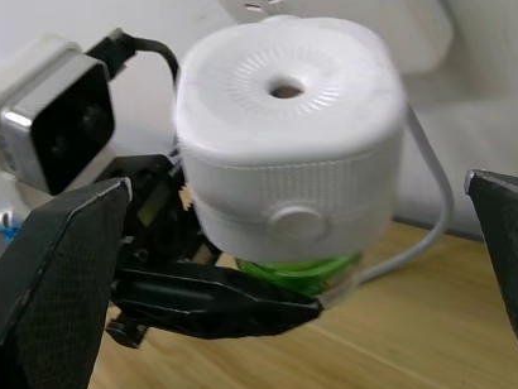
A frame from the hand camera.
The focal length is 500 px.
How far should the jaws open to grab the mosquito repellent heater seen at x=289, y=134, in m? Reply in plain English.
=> The mosquito repellent heater seen at x=289, y=134 is roughly 0.050m across.
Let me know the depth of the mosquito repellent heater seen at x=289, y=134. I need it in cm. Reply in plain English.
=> In camera coordinates, the mosquito repellent heater seen at x=289, y=134 has a depth of 10.3cm.
